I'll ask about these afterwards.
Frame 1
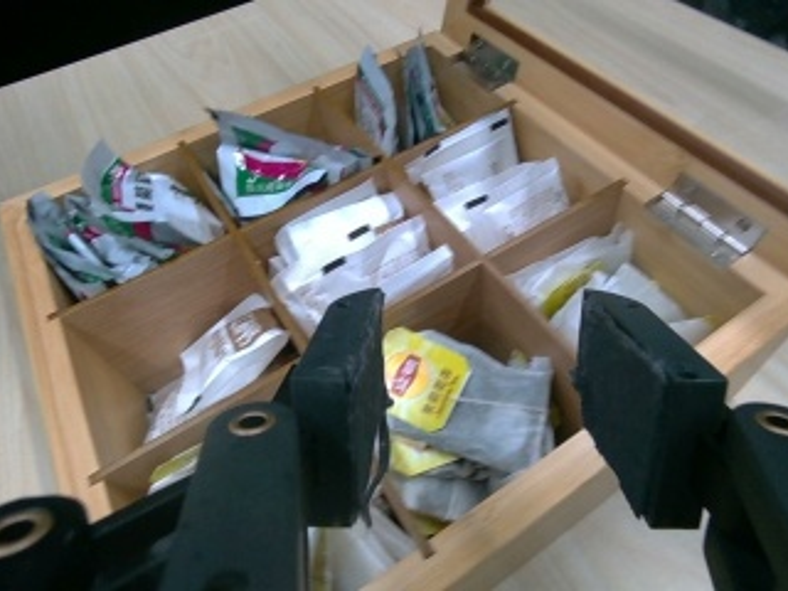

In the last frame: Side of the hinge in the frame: right.
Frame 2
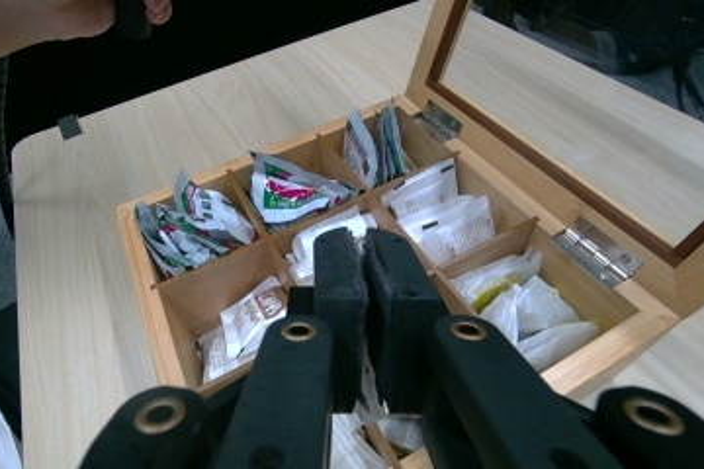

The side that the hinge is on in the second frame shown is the right.
